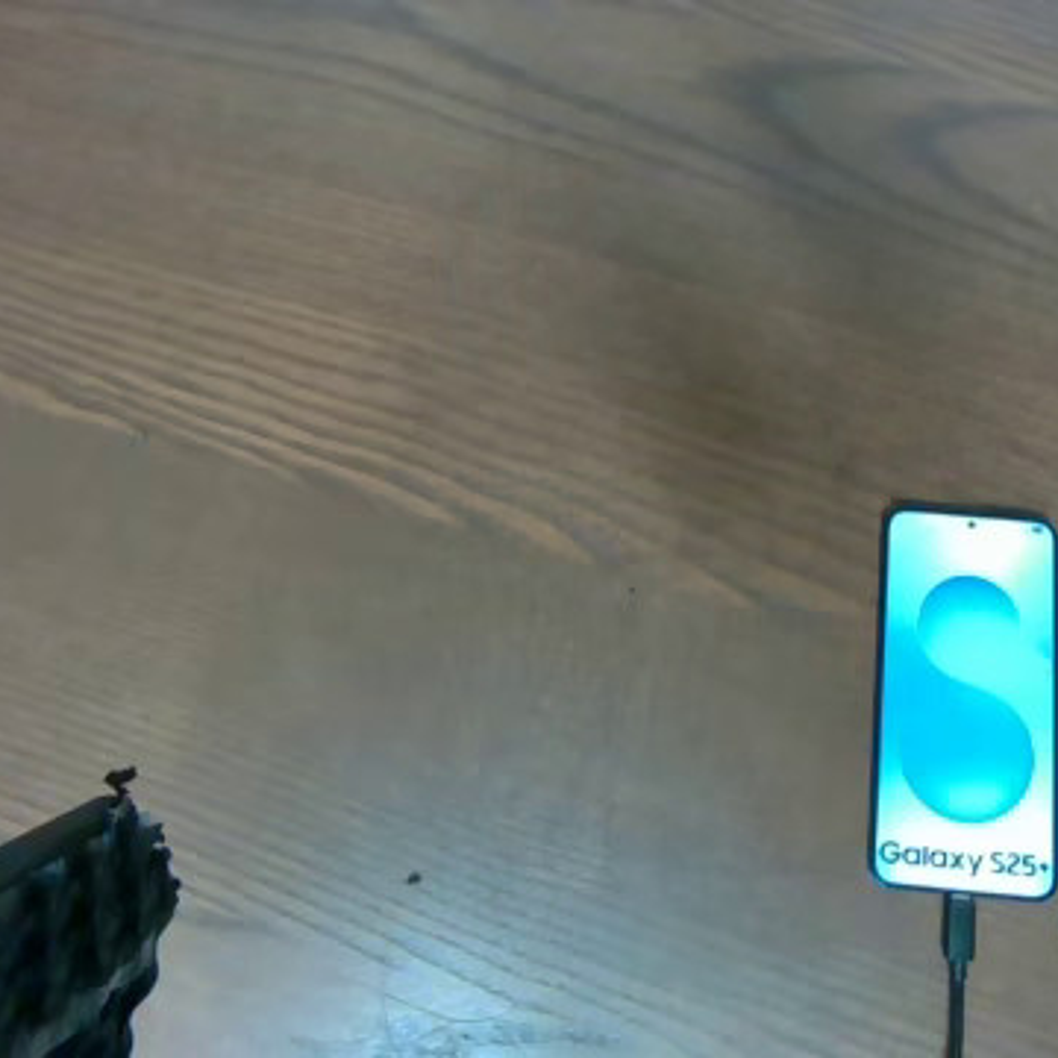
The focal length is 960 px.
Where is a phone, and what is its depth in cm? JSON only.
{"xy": [962, 809], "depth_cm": 38.8}
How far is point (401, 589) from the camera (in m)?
0.418
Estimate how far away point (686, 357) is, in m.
0.443
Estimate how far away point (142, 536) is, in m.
0.423
